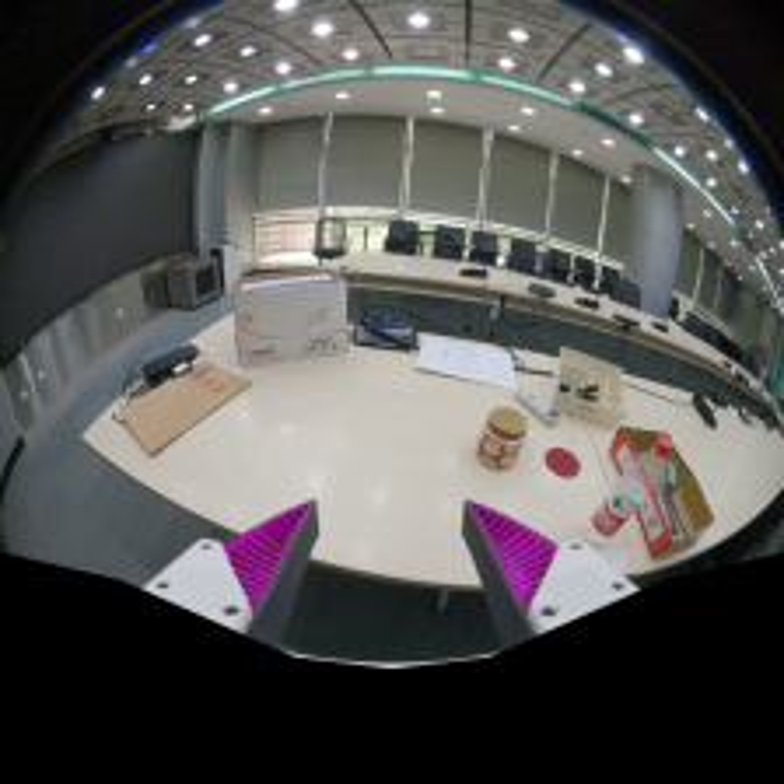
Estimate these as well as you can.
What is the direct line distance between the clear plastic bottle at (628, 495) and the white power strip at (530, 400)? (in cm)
40.9

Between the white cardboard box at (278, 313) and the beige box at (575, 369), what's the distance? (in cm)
83.8

